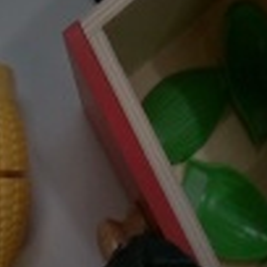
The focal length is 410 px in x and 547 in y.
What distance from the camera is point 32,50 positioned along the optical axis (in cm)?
24.2

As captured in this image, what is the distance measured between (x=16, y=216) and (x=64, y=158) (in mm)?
44

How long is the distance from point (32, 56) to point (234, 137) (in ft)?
0.391

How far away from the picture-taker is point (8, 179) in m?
0.197

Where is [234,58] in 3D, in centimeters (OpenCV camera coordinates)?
(5.4, -3.0, 22.9)

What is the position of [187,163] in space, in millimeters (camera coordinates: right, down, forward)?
(29, 13, 225)

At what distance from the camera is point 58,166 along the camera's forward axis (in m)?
0.234

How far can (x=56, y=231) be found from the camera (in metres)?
0.228

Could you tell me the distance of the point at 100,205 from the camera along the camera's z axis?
232 millimetres

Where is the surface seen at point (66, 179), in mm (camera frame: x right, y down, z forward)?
(-38, 20, 233)

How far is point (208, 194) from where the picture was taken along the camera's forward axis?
22.0cm

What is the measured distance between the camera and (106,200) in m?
0.232

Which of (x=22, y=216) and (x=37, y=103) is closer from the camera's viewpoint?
(x=22, y=216)

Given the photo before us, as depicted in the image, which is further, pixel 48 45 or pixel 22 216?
pixel 48 45

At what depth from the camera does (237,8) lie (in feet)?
0.755

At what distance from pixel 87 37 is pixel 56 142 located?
3.86 inches

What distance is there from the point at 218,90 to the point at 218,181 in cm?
3.7

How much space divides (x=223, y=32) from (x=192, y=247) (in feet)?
0.395

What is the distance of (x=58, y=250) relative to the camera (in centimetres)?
22.7

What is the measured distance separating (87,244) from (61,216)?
0.019m
